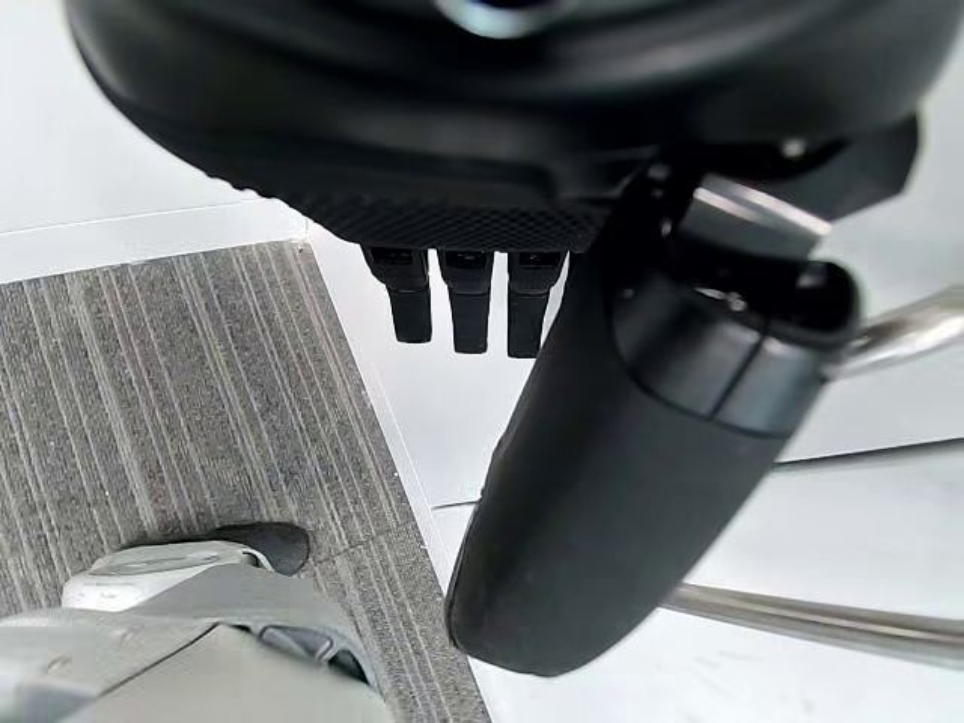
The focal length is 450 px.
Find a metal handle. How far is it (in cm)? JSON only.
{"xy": [909, 332], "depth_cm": 9.8}
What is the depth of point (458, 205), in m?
0.065
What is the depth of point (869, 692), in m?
0.131
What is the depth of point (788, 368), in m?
0.048
